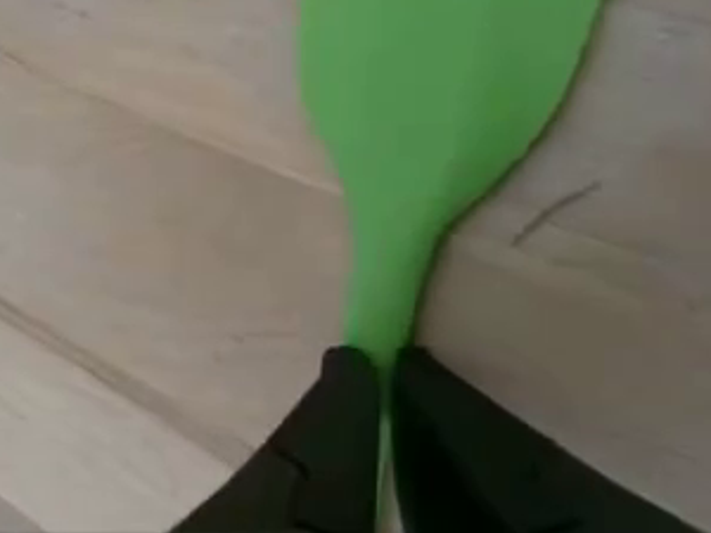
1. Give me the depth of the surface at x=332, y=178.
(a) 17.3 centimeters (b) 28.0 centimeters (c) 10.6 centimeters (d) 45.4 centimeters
c
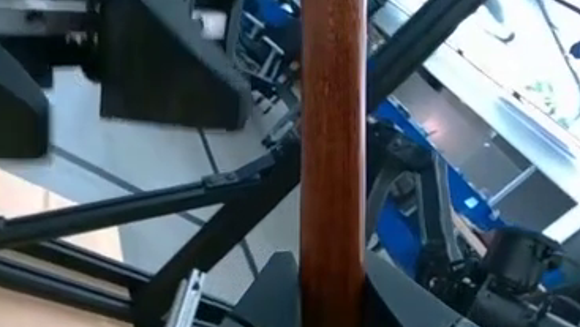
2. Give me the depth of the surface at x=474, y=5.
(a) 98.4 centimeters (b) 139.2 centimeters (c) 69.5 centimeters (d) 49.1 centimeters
d
